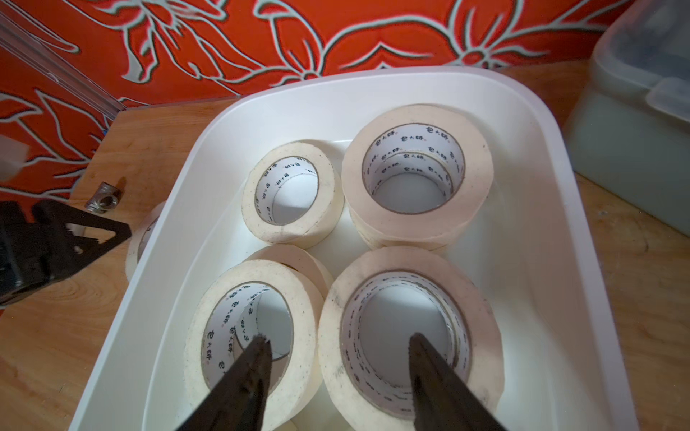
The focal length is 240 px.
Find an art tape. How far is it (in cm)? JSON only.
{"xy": [420, 139], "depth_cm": 23.1}
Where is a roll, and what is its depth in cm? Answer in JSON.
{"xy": [295, 159], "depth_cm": 29.3}
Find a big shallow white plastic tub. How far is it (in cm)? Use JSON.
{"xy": [573, 358], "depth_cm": 13.0}
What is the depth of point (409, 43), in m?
0.322
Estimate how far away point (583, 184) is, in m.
0.227
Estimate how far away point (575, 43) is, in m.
0.280
